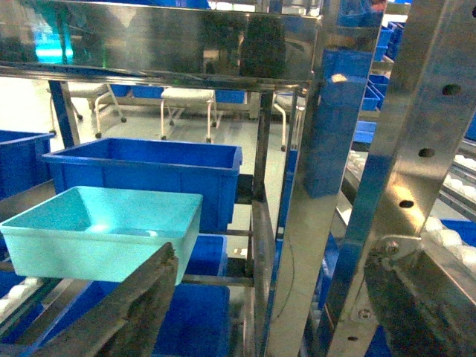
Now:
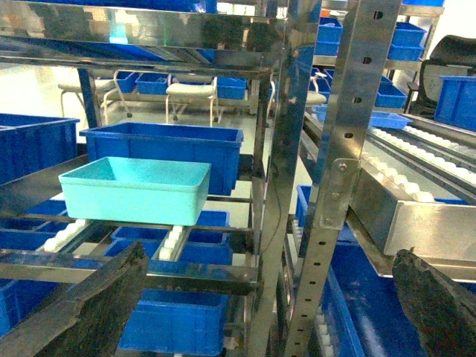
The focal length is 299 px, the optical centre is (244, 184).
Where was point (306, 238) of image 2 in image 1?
[329, 325]
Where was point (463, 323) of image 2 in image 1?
on the gripper
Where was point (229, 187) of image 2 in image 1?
[224, 222]
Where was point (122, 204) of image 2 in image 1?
[84, 259]
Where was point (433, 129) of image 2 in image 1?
[472, 151]
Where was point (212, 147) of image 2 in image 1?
[204, 175]
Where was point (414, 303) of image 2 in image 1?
on the gripper
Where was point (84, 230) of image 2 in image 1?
[36, 292]
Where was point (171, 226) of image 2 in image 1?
hidden
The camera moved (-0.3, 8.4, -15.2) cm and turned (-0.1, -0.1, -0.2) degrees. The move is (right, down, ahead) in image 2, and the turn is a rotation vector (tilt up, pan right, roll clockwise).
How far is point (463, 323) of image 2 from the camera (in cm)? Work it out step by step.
Same point in image 1: it moves with the camera, so can't triangulate
Estimated depth ≈ 7.0 cm
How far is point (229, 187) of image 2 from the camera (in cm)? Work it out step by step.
Same point in image 1: (224, 222)
Lens distortion: small
Corrected for the turn = (224, 222) rotated by (0.1, 0.1, 0.2) degrees = (224, 221)
Parallax in y = 221 - 187 = 34 px
Pixels from centre = 221 - 184 = 37 px
Depth = (focal length · move down - pixels from centre · move ahead) / parallax = (299 · 8.4 - 37 · (-15.2)) / 34 = (2511.6 - (-562.4)) / 34 = 3074 / 34 = 90.4 cm
